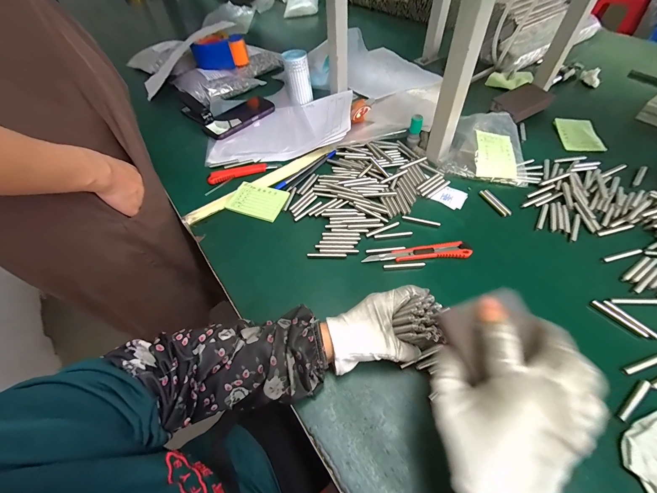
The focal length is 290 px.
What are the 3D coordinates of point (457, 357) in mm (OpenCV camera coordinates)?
(106, 91, 238)

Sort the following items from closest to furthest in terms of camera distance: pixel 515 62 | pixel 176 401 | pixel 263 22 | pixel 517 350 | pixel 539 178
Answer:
pixel 517 350 → pixel 176 401 → pixel 539 178 → pixel 515 62 → pixel 263 22

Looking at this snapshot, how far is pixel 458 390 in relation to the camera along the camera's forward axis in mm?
216

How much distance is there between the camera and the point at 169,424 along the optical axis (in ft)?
0.92

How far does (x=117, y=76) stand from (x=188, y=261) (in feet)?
1.11

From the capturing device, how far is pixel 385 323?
0.30 m

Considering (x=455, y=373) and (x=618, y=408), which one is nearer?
(x=455, y=373)

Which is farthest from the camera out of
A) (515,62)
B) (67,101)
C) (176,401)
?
(515,62)

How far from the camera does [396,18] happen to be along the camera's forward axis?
111.0 cm

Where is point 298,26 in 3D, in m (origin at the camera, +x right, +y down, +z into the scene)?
(-0.128, -0.947, 1.253)

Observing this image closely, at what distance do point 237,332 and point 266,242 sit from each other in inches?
7.01

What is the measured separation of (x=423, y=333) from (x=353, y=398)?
110mm

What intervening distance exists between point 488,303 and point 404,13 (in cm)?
123.4

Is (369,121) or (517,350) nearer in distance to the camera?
(517,350)

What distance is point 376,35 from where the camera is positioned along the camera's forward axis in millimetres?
1234

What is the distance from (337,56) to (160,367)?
2.167 feet

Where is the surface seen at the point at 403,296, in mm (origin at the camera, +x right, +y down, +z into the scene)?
(81, 54, 313)

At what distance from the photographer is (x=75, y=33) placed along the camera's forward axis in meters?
0.38

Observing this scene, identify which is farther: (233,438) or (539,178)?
(539,178)

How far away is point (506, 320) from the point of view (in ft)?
0.75

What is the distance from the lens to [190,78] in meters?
0.78

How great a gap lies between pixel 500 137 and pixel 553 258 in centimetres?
24.7

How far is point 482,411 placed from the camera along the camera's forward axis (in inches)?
7.87
